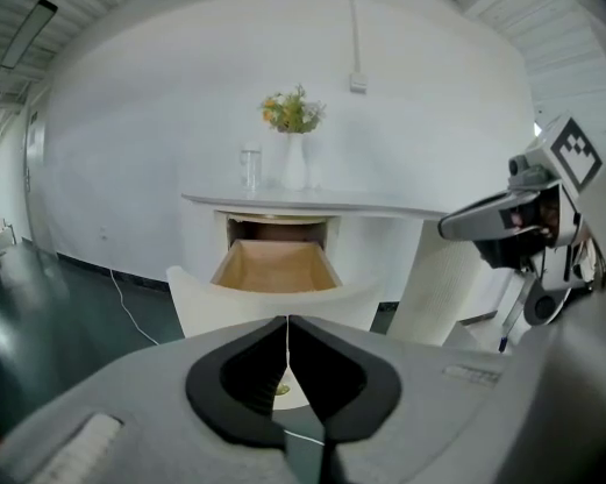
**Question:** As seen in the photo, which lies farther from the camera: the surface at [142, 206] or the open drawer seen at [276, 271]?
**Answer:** surface at [142, 206]

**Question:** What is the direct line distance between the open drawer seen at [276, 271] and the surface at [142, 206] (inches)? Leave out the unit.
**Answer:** 40.6

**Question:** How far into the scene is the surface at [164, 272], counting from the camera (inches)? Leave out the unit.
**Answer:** 38.6

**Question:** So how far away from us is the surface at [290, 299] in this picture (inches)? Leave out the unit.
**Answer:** 5.7

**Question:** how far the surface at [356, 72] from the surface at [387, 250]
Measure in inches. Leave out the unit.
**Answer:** 39.0

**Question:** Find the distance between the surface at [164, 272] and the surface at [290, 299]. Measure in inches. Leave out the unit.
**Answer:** 49.2

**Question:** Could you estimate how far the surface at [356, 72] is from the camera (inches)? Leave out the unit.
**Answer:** 25.4

